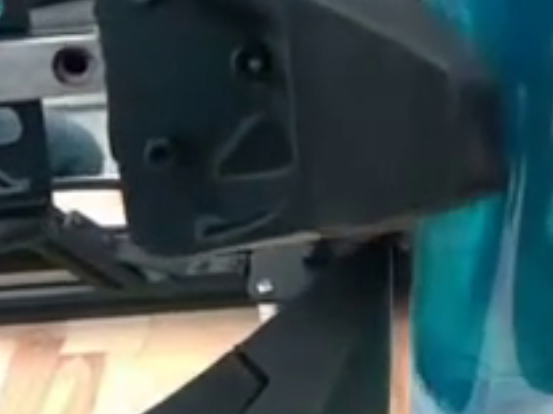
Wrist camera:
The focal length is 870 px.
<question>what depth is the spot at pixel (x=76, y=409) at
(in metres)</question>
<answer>Maybe 0.484 metres.</answer>
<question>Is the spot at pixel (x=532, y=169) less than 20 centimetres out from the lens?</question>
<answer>Yes.</answer>
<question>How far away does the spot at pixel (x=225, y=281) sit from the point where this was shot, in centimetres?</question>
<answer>Roughly 53.3 centimetres.</answer>
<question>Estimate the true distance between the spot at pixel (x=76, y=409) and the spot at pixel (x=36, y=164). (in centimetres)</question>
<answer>approx 35.4 centimetres</answer>
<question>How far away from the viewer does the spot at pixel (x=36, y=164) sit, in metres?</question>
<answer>0.154 metres, roughly.</answer>
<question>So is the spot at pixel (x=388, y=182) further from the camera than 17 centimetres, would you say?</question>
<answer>No.</answer>
